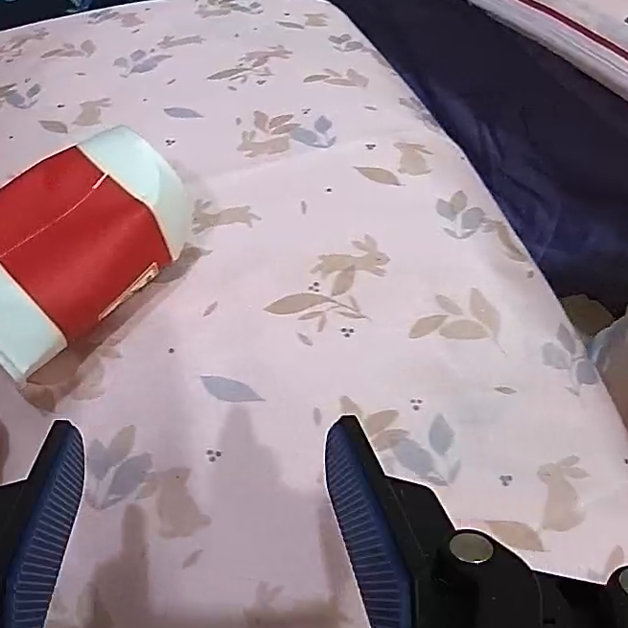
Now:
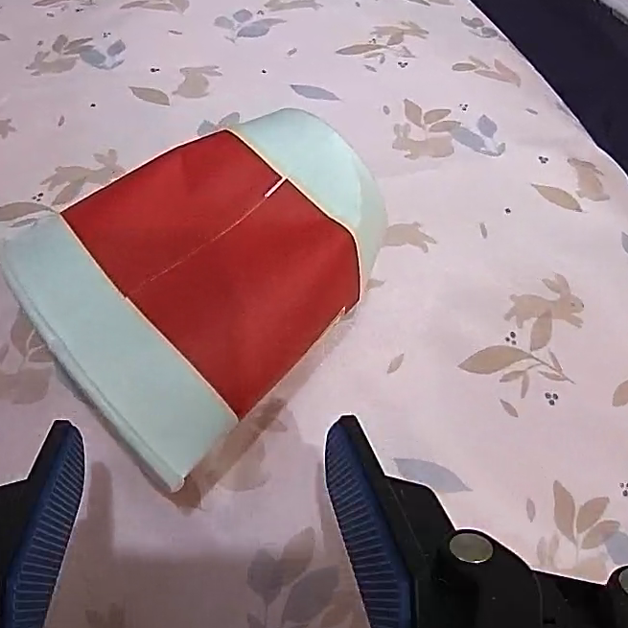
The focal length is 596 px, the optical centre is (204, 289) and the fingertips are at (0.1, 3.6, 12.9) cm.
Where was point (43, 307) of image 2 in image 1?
out of view
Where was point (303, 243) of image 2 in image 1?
[115, 217]
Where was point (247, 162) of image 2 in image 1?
[84, 165]
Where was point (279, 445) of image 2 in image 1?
[114, 369]
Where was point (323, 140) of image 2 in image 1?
[133, 144]
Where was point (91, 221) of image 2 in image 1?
out of view
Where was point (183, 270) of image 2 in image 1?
[35, 244]
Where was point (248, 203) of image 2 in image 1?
[82, 194]
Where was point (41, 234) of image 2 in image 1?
out of view
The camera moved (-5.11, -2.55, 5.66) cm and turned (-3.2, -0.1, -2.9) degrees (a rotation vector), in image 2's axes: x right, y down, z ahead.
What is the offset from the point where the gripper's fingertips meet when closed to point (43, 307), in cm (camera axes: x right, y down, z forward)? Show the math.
Same point in image 1: out of view, so can't triangulate
Depth by eye ~ 13.2 cm
Right of the camera = (x - centre x) * depth / focal length = (43 - 204) * 13.2 / 596 = -3.6 cm
Down from the camera = (y - centre y) * depth / focal length = (307 - 289) * 13.2 / 596 = 0.4 cm
Offset = (right, down, depth) - fingertips = (-3.6, 0.4, 13.2) - (0.1, 3.6, 12.9) = (-3.7, -3.2, 0.3) cm
Would the fingertips close on that exact spot? no
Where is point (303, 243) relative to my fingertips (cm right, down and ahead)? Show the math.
Same point in image 1: (115, 217)
Lens distortion: small
Corrected for the turn = (115, 217) rotated by (3.2, 0.1, 2.9) degrees = (120, 179)
Parallax in x = 120 - 303 = -183 px
Pixels from centre = 120 - 204 = -84 px
Depth = (focal length * move right - pixels from centre * move ahead) / parallax = (596 * (-5.11) - (-84) * 5.66) / (-183) = (-3045.56 - (-475.44)) / (-183) = -2570.12 / (-183) = 14.0 cm
Right of the camera = (x - centre x) * depth / focal length = (303 - 204) * 14.0 / 596 = 2.3 cm
Down from the camera = (y - centre y) * depth / focal length = (243 - 289) * 14.0 / 596 = -1.1 cm
Offset = (right, down, depth) - fingertips = (2.3, -1.1, 14.0) - (0.1, 3.6, 12.9) = (2.2, -4.7, 1.1) cm
Would the fingertips close on that exact spot? no
